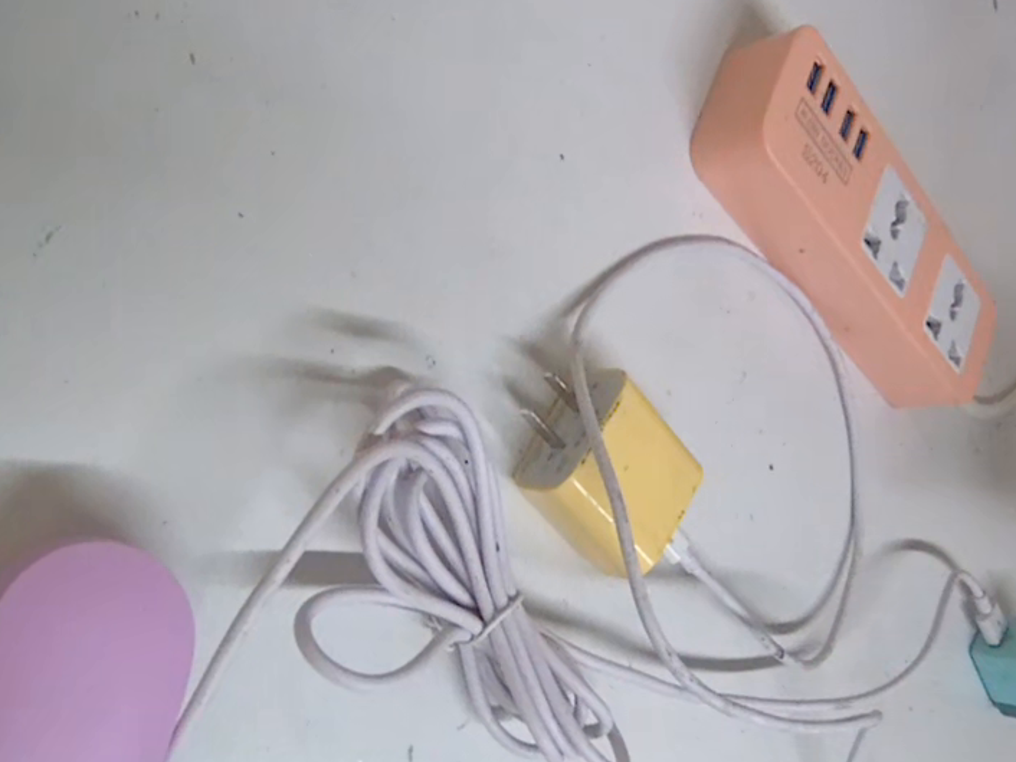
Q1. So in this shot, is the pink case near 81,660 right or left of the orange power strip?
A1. left

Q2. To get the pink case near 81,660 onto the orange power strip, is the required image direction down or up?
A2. up

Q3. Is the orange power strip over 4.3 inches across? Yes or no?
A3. no

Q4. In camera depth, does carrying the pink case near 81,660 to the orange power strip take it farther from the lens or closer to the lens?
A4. farther

